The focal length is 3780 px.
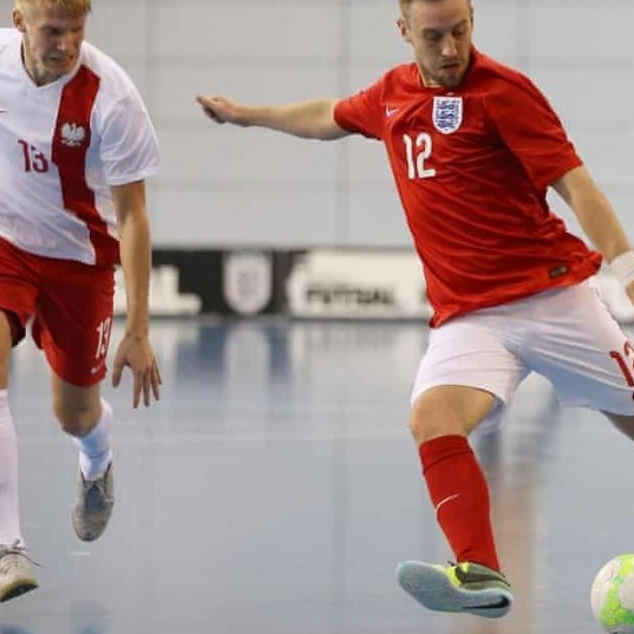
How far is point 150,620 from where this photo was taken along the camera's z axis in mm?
8340

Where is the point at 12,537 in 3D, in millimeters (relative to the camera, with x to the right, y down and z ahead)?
(-709, 514, 8800)

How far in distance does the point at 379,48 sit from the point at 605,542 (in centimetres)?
2403

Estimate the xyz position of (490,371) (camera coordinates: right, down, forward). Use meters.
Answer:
(0.38, 0.12, 8.18)

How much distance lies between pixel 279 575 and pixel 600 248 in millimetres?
1910

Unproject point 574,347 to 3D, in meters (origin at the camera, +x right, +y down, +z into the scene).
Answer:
(0.57, 0.07, 8.36)

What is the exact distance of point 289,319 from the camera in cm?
3183

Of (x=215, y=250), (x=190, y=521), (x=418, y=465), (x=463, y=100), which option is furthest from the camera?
(x=215, y=250)

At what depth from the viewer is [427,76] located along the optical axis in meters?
8.37

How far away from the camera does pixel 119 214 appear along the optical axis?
9038mm

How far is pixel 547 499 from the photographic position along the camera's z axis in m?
12.1

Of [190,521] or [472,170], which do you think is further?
[190,521]

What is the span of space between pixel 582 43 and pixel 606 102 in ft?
1.93

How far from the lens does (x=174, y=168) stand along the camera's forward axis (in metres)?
34.8

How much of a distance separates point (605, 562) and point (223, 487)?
10.6ft

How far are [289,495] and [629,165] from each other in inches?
867

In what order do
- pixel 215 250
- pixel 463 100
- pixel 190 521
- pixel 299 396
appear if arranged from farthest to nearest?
pixel 215 250, pixel 299 396, pixel 190 521, pixel 463 100

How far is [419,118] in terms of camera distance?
8365mm

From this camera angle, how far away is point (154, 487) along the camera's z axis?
1279 centimetres

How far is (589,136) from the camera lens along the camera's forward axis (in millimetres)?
34147

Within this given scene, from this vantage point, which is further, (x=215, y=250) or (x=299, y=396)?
(x=215, y=250)

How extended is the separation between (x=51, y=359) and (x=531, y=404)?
350 inches

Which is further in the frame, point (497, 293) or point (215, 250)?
point (215, 250)
